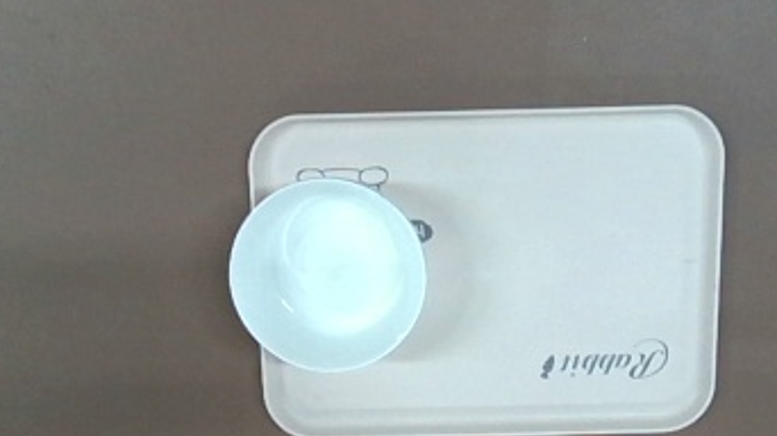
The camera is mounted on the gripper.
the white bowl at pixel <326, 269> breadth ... 12.0 cm
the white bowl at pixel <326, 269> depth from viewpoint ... 57.2 cm
